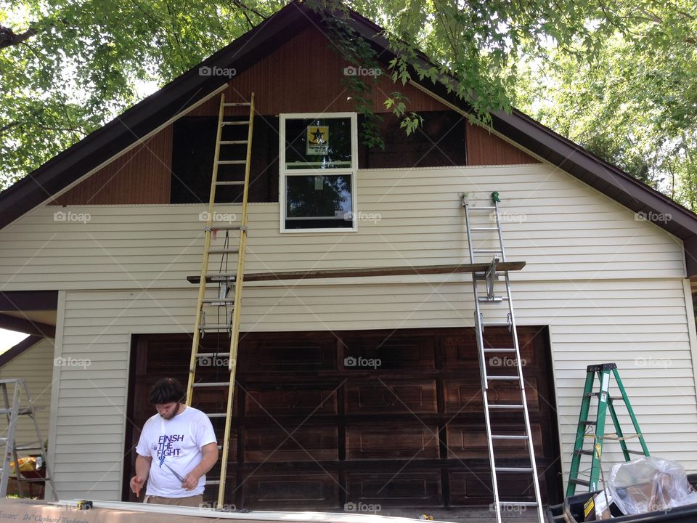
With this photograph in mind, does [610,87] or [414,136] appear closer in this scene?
[414,136]

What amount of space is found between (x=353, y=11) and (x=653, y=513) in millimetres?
6651

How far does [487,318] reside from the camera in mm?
7938

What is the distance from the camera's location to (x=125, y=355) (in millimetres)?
8062

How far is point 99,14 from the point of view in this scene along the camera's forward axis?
9844 mm

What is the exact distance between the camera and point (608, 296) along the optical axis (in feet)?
26.2

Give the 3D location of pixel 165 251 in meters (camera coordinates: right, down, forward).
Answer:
(-2.41, -0.13, 8.20)

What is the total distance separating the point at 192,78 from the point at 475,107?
11.7ft

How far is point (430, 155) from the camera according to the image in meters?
8.45

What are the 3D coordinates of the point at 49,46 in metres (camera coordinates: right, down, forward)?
(-5.43, -3.91, 11.36)

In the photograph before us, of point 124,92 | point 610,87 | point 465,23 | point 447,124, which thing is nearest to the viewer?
point 465,23

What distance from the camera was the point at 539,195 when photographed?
8.23 meters

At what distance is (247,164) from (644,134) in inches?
527

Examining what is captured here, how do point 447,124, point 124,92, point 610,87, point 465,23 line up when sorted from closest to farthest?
point 465,23 → point 447,124 → point 124,92 → point 610,87

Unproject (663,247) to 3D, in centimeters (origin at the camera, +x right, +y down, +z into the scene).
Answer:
(402, -18, 796)

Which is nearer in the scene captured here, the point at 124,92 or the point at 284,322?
the point at 284,322

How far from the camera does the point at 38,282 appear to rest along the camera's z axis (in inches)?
319

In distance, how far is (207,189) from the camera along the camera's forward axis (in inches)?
332

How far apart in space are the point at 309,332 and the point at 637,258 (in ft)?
14.2

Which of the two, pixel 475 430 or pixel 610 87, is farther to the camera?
pixel 610 87

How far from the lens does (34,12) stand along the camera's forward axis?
13.2 m

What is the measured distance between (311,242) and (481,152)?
8.50ft

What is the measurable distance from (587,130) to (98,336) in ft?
50.8
